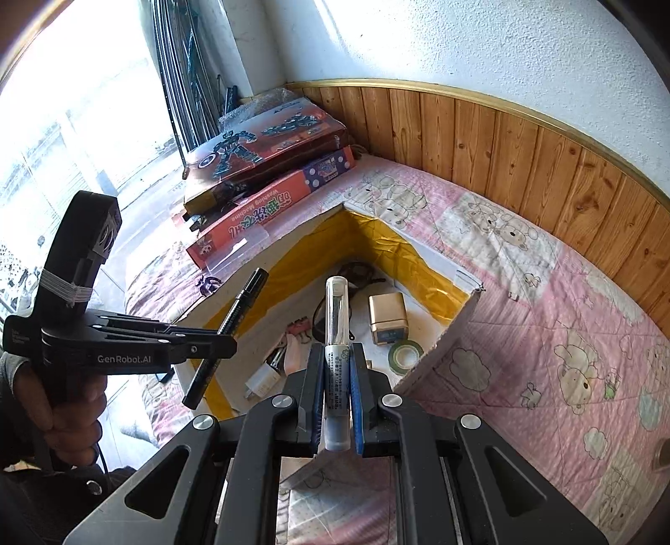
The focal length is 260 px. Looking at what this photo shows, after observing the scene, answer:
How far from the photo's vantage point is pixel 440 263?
269mm

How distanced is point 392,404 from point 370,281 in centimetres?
32.3

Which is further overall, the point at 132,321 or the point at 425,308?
the point at 425,308

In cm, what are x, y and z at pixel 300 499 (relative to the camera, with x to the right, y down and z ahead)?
(-4.2, 25.7, 22.7)

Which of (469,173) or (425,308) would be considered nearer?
(425,308)

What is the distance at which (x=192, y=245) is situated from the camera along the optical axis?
46.6 cm

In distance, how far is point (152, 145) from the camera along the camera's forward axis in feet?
8.88

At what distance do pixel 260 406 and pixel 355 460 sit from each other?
24.8 cm

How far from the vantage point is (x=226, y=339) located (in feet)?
0.60

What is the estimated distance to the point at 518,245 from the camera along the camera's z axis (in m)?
0.39

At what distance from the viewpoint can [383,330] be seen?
0.31 meters

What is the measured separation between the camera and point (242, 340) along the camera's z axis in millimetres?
372

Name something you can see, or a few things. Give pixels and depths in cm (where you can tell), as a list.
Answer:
- clear cap (337,310)
- gold box (387,317): 31.0 cm

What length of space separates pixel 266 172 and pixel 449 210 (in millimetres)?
418

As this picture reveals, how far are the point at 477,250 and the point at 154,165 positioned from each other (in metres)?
4.56

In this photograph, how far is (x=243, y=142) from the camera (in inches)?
24.78

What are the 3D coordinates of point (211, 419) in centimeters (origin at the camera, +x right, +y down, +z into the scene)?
(-3.9, 4.3, 6.7)

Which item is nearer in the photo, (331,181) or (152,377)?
(152,377)
